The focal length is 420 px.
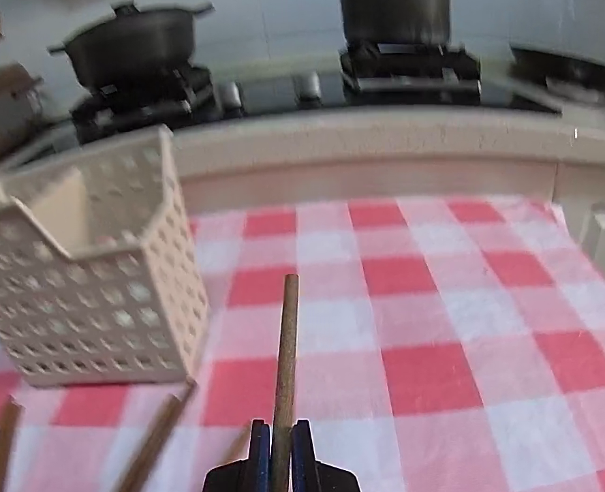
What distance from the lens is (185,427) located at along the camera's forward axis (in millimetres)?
225

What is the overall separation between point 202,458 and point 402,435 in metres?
0.112

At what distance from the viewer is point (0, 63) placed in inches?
34.10

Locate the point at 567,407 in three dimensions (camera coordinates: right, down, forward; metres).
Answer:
(0.165, 0.089, 0.206)

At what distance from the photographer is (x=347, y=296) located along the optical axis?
1.064 feet

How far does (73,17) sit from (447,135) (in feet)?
3.133

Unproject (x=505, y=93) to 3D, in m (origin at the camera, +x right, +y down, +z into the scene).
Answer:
(0.332, -0.265, 0.608)

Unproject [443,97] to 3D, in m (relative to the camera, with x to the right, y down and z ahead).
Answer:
(0.199, -0.218, 0.553)

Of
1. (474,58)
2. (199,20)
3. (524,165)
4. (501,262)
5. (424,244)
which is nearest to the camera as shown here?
(501,262)

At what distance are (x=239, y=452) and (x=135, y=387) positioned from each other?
0.313 ft

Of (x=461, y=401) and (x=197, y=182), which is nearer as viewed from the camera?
(x=461, y=401)

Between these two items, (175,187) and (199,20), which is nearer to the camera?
(175,187)

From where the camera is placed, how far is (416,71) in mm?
622

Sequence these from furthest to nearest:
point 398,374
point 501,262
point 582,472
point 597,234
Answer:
point 597,234
point 501,262
point 398,374
point 582,472

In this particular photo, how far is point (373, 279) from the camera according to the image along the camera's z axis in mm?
342

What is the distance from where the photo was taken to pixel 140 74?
0.621 m

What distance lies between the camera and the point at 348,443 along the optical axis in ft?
0.680

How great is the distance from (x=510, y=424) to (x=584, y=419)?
5.2 cm

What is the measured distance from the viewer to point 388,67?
61.6 cm

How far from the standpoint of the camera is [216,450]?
21.0cm

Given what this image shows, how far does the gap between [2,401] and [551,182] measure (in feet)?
2.087

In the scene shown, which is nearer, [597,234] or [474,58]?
[597,234]

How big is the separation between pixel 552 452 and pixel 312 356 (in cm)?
16.5
